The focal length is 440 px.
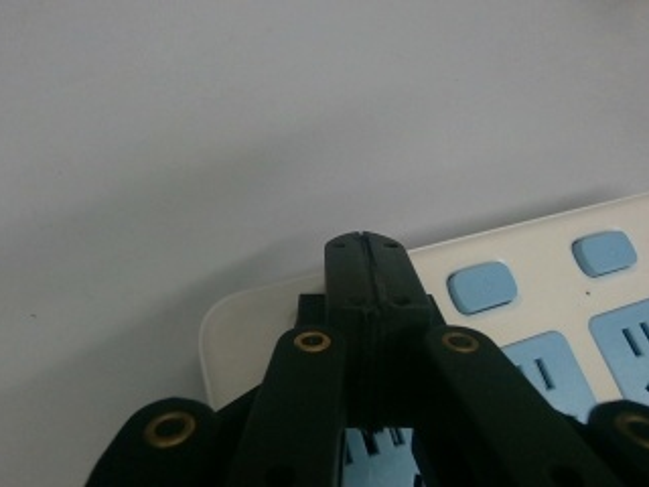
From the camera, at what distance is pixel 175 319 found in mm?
133

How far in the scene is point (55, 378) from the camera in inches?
4.81

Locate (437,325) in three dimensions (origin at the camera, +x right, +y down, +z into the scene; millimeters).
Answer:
(21, 15, 81)

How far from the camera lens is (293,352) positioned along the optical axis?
7.0cm

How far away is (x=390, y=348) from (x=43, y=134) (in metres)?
0.140

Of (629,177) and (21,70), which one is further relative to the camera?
(629,177)

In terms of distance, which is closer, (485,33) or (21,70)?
(21,70)

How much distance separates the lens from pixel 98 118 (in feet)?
0.505

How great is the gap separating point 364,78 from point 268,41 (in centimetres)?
4.2

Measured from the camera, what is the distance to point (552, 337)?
0.377 ft

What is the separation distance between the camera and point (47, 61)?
0.159m

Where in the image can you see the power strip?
(518, 325)

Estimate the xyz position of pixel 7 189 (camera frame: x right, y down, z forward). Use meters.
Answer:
(-0.102, -0.017, 0.140)

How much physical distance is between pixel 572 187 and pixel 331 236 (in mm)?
102

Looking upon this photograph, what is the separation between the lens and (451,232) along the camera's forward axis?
160mm

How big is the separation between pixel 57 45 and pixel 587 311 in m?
0.199

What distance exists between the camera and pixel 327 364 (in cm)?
6.7
